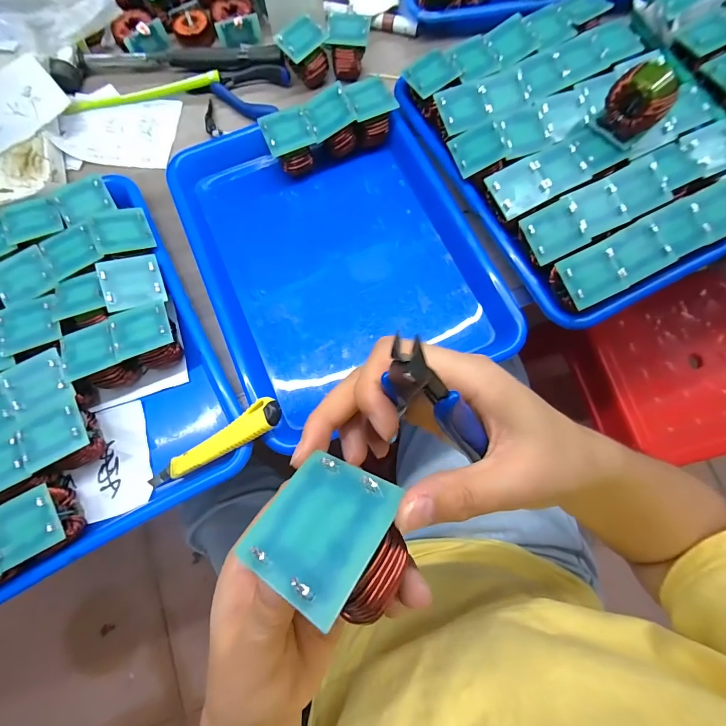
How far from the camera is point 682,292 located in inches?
25.23

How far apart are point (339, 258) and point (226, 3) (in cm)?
36.6

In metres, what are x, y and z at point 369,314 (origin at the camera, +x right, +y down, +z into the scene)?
(0.006, -0.048, 0.350)

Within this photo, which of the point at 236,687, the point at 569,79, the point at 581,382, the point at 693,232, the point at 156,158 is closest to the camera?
the point at 236,687

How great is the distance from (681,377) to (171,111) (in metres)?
0.833

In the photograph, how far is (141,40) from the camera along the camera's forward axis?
1.414 feet

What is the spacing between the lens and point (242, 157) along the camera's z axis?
389mm

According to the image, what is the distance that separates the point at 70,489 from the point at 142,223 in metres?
0.247

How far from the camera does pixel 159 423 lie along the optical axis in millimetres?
329

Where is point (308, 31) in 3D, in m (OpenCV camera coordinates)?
(-0.059, -0.362, 0.390)

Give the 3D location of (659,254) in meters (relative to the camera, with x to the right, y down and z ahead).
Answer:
(0.254, -0.093, 0.306)

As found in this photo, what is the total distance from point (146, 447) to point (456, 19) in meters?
0.583

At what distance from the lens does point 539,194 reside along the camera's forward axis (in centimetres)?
32.6

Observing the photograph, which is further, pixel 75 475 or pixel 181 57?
pixel 181 57

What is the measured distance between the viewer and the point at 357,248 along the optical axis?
0.370 meters

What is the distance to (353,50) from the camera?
402 mm

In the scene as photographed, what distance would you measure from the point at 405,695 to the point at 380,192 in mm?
421

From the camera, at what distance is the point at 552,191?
0.326 meters

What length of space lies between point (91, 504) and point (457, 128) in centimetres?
48.0

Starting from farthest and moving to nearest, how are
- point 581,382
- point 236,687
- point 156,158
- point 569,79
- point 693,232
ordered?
1. point 581,382
2. point 156,158
3. point 569,79
4. point 693,232
5. point 236,687

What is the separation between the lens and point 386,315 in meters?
0.349

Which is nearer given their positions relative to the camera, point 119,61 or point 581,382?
point 119,61

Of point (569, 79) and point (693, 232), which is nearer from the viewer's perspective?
point (693, 232)
